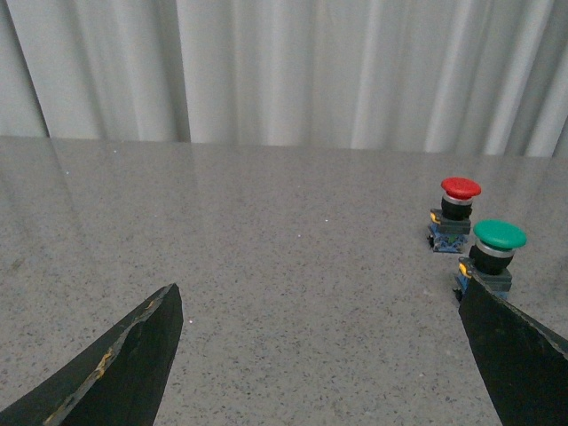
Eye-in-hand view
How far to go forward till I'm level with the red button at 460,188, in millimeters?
About 243 millimeters.

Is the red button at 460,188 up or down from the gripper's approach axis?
Down.

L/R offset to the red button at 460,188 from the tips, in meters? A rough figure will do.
Right by 0.17 meters.

